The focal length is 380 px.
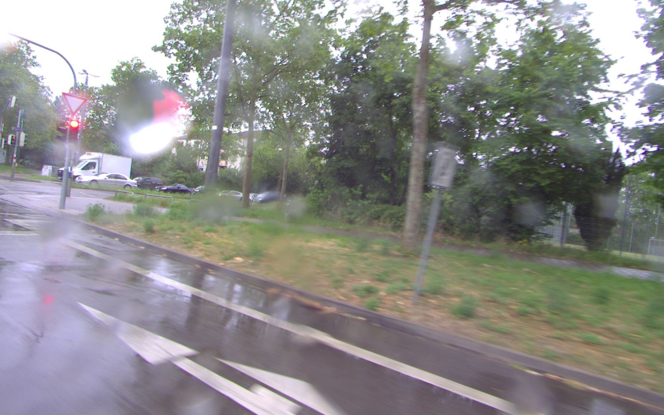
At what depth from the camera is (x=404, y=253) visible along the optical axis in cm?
886

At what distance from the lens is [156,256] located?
27.7ft

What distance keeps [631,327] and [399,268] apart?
152 inches

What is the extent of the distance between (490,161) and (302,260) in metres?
9.62

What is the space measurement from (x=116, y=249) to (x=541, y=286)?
29.0ft

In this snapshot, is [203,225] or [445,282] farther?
[203,225]

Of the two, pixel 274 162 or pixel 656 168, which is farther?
pixel 274 162

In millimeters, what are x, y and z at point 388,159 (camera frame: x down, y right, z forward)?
(-2315, 2813, 19142)

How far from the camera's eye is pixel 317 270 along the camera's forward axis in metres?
7.50

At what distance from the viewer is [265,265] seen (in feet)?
25.8

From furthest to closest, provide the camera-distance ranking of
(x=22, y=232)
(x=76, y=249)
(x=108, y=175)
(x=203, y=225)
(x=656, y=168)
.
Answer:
(x=108, y=175)
(x=656, y=168)
(x=203, y=225)
(x=22, y=232)
(x=76, y=249)

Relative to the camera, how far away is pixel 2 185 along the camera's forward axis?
68.0 ft

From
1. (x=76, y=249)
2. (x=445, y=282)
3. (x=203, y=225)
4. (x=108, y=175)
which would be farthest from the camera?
(x=108, y=175)

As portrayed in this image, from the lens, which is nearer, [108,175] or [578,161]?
[578,161]

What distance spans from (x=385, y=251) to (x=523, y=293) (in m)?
3.17

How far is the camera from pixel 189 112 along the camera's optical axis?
2344 centimetres

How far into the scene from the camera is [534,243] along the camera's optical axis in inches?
604

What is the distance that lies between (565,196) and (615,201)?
2.95 meters

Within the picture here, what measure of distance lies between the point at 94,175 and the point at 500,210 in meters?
32.9

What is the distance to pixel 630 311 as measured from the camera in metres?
6.07

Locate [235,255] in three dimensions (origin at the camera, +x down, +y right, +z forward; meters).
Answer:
(1.00, -2.07, 8.25)

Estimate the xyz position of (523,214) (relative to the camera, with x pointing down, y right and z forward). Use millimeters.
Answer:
(288, 7788, 15396)

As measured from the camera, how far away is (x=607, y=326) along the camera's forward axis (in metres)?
5.45
